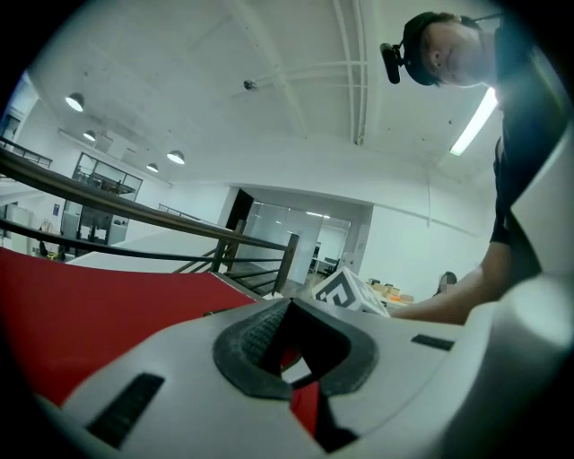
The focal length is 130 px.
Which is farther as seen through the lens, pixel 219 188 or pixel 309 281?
pixel 309 281

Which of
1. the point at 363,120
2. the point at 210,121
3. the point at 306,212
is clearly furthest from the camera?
the point at 306,212

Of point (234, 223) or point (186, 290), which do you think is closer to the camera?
point (186, 290)

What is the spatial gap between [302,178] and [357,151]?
1298mm

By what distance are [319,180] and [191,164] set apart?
505.5 cm

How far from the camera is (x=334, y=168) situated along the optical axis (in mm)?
2491

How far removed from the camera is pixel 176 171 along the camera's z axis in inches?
181.52

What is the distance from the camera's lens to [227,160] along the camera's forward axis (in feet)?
11.931

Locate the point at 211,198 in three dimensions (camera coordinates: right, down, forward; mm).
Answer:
(-2483, -987, 3957)

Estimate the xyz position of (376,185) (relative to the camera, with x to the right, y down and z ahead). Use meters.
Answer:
(1.603, -0.809, 2.164)

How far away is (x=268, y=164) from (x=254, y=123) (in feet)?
3.960

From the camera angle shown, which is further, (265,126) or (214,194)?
(214,194)

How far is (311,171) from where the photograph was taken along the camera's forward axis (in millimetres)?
2643

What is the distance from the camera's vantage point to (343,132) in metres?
2.439

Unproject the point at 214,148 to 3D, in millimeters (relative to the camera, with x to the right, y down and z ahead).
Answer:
(-2506, -2757, 3877)

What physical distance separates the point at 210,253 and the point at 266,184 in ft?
6.267

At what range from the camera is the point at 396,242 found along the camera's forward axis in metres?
1.920

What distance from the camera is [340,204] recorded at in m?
3.303

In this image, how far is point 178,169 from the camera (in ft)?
15.024

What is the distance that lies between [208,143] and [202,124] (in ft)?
2.823

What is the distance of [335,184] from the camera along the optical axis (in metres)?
2.422

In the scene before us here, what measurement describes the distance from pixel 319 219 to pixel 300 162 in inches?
85.13

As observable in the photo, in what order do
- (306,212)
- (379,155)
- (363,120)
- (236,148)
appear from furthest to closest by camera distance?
(306,212)
(236,148)
(379,155)
(363,120)
